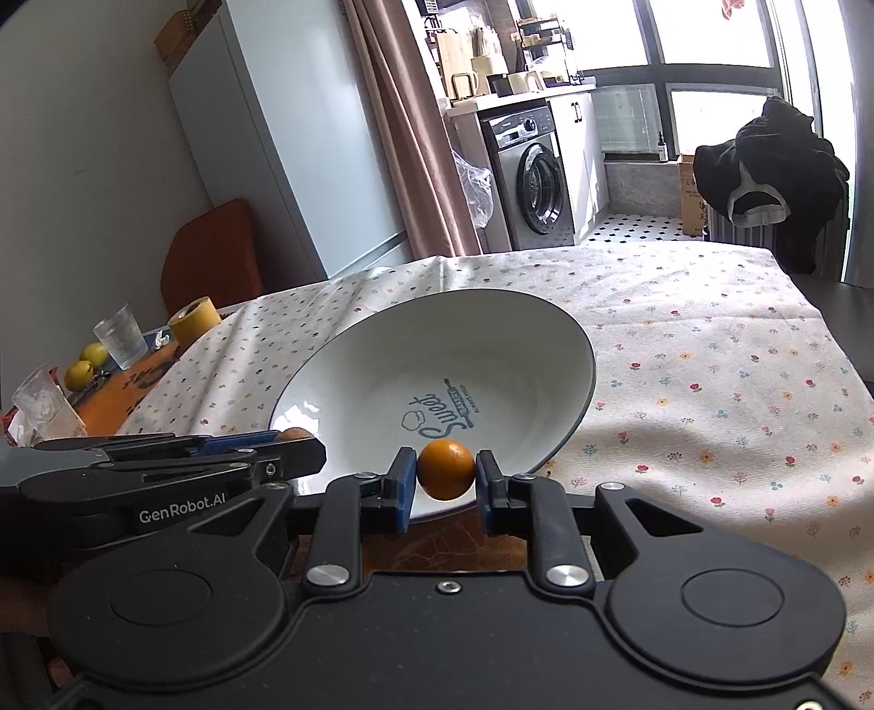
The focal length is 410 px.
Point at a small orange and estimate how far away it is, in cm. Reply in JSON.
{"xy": [444, 467], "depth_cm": 13.2}
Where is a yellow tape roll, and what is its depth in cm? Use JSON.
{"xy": [198, 317], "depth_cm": 50.9}
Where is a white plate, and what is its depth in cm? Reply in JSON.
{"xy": [484, 368], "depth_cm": 28.5}
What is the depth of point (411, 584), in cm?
5.6
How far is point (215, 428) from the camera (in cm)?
32.2
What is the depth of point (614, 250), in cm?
40.2
